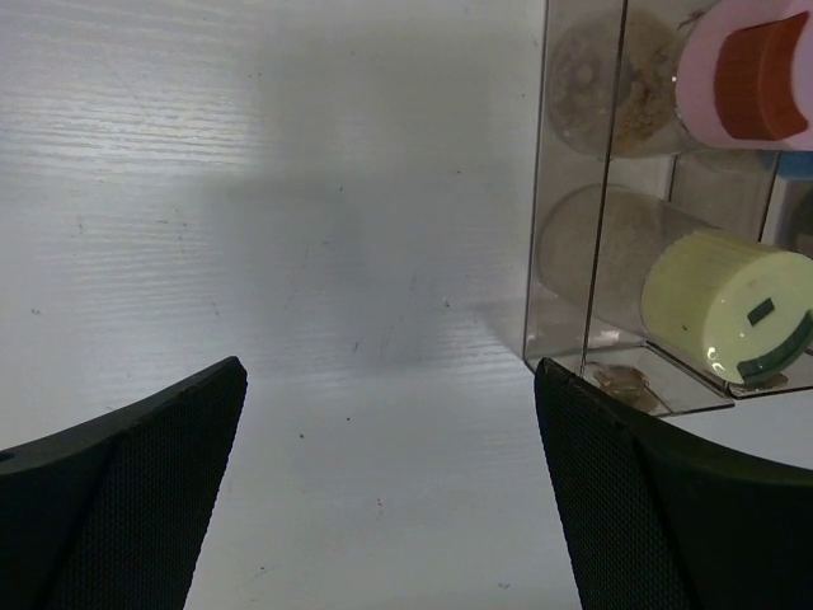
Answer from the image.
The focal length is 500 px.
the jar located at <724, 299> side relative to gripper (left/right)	Right.
